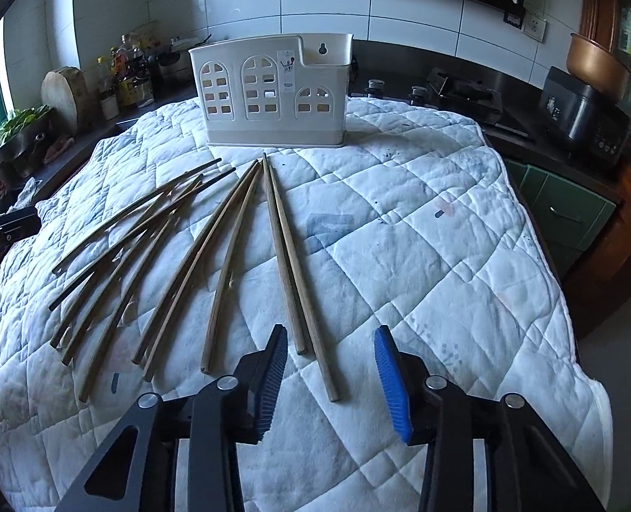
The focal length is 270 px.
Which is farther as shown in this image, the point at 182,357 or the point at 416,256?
the point at 416,256

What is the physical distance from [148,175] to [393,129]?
1.143 feet

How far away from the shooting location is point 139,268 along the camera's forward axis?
19.0 cm

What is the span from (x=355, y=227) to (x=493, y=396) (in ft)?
0.541

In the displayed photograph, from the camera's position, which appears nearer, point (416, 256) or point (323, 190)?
point (416, 256)

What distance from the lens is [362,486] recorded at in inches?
3.97

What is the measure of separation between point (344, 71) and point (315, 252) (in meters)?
0.206

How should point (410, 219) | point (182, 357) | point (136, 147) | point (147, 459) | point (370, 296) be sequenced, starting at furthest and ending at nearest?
point (136, 147), point (410, 219), point (370, 296), point (182, 357), point (147, 459)

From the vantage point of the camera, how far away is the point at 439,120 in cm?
40.2

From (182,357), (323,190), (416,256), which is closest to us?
(182,357)

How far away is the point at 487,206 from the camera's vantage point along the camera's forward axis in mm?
242

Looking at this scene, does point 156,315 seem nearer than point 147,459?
No

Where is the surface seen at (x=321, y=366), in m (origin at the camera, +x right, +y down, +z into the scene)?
(0.003, 0.062, 0.145)

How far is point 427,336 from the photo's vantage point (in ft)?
0.517

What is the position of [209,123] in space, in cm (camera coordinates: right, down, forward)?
(-14.4, -17.8, 31.7)

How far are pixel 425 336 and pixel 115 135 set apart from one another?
0.939 m

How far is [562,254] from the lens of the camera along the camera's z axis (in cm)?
59.7

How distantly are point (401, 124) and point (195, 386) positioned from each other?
42.3 cm

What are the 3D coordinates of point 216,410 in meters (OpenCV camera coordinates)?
(-0.028, 0.042, 0.063)

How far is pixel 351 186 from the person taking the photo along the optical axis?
0.263 metres

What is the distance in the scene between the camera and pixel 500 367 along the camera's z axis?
0.450 feet

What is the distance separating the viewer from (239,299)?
0.587 feet

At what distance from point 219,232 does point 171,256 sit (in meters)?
0.047
